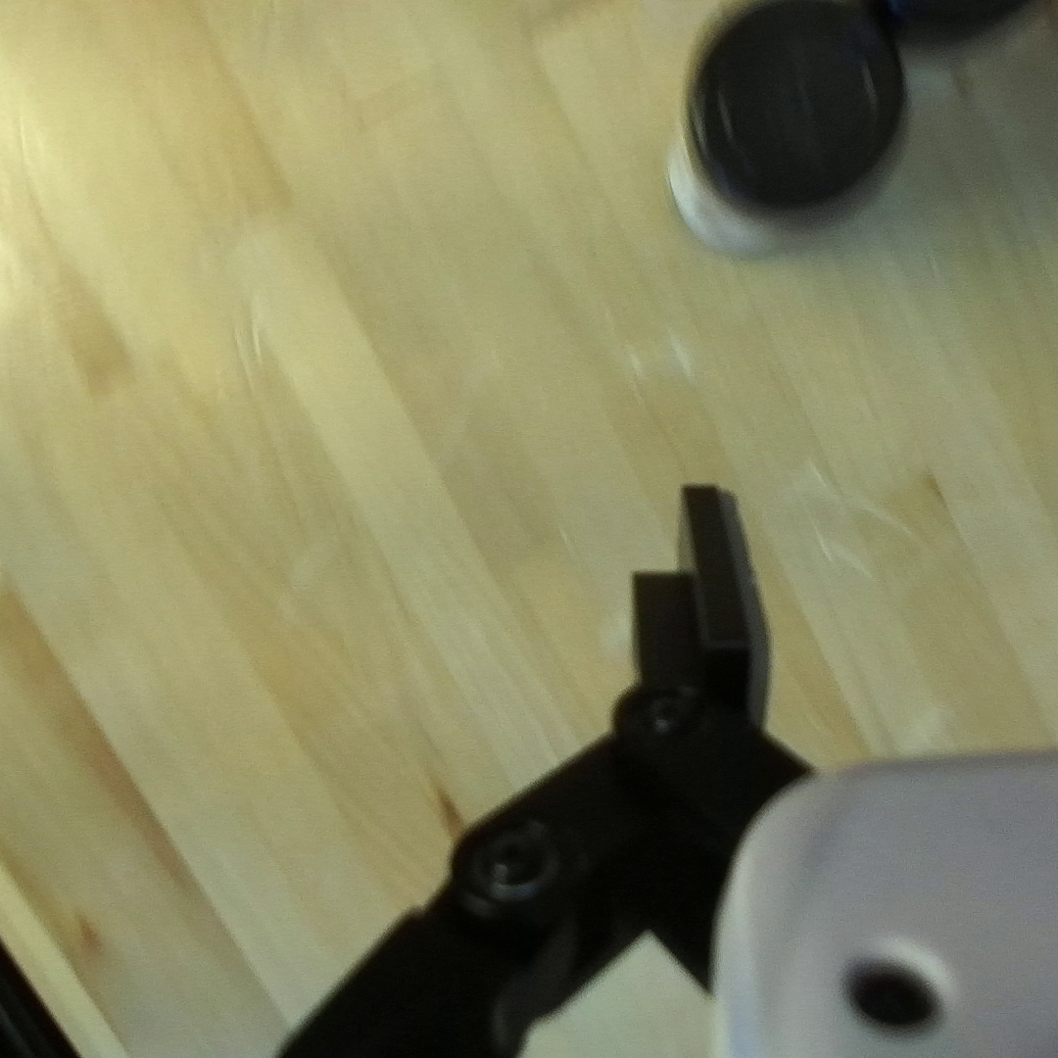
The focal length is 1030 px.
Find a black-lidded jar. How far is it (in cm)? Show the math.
Location: (793, 101)
Opposite edges: (687, 97), (889, 155)
Apparent span = √((889 - 687)² + (155 - 97)²) = 210 px
Physical span ≈ 4.3 cm
Depth = focal length × physical span / apparent span = 1030 × 4.3 / 210 = 21.1 cm
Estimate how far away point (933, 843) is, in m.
0.074
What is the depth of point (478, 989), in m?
0.087
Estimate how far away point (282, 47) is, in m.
0.306
